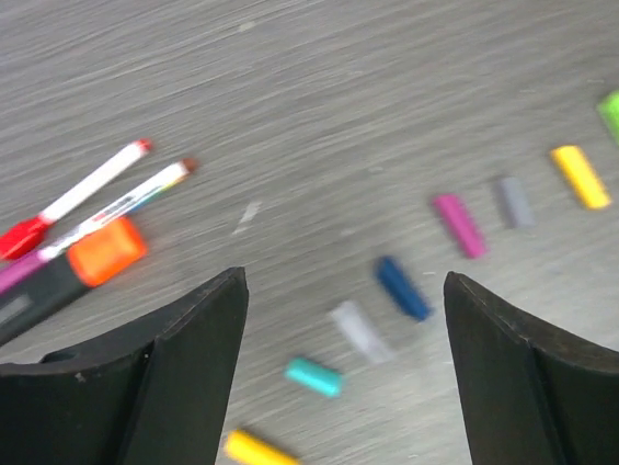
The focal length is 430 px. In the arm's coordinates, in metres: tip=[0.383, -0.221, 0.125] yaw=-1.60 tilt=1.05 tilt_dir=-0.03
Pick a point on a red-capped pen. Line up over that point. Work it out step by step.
Red-capped pen: pixel (78, 195)
Going straight down, the gripper lands at: (343, 288)
Error right in the image ≈ -0.157 m
Error up in the image ≈ 0.050 m
Image right, in the arm's axes = (cos(yaw), sin(yaw)) = (cos(-1.60), sin(-1.60)) = (-0.029, -1.000)
Image up, in the arm's axes = (-sin(yaw), cos(yaw)) = (1.000, -0.029)
Move = error right × image right + error up × image up = -0.157 × (-0.029, -1.000) + 0.050 × (1.000, -0.029) = (0.055, 0.156) m
Goal = tip + move = (0.383, -0.221) + (0.055, 0.156) = (0.438, -0.065) m
Length of the move = √(0.055² + 0.156²) = 0.165 m
Lined up before the move (within 0.02 m)? 0.165 ≥ 0.02, so no
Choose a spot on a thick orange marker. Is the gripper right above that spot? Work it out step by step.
Thick orange marker: pixel (104, 252)
Going straight down, the gripper lands at: (343, 288)
Error right in the image ≈ -0.134 m
Error up in the image ≈ 0.017 m
Image right, in the arm's axes = (cos(yaw), sin(yaw)) = (cos(-1.60), sin(-1.60)) = (-0.029, -1.000)
Image up, in the arm's axes = (-sin(yaw), cos(yaw)) = (1.000, -0.029)
Move = error right × image right + error up × image up = -0.134 × (-0.029, -1.000) + 0.017 × (1.000, -0.029) = (0.021, 0.134) m
Goal = tip + move = (0.383, -0.221) + (0.021, 0.134) = (0.404, -0.087) m
Length of the move = √(0.021² + 0.134²) = 0.136 m
Lined up (within 0.02 m)? 0.136 ≥ 0.02, so no
